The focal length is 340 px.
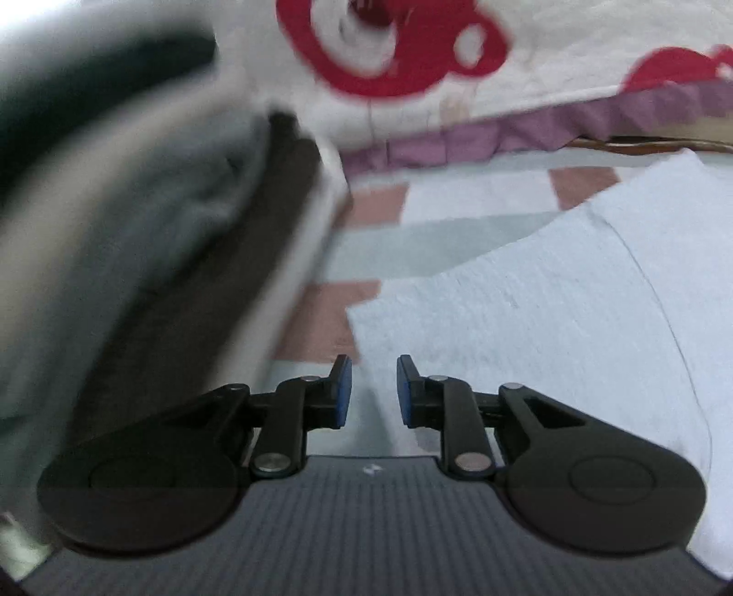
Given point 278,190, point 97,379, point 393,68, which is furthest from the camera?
point 393,68

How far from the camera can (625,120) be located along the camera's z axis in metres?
0.239

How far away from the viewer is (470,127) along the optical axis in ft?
0.981

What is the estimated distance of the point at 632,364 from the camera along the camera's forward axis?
5.36 inches

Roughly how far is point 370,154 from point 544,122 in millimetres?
183

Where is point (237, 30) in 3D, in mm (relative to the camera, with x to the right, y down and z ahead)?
(-157, -310, 303)

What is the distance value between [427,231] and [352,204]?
3.69 inches

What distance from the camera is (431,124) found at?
1.010ft

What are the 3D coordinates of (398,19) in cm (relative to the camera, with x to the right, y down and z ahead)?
(2.9, -26.7, 26.3)

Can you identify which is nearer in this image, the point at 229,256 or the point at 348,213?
the point at 229,256

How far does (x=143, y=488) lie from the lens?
0.045m

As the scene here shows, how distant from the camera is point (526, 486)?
51 mm

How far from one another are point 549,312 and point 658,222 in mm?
131

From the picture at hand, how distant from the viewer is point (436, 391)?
100mm

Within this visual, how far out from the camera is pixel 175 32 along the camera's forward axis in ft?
0.449

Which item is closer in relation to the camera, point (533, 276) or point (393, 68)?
point (533, 276)

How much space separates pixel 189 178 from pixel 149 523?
0.169m

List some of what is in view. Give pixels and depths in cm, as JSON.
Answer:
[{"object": "checked sheet", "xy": [435, 239], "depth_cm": 25.0}]
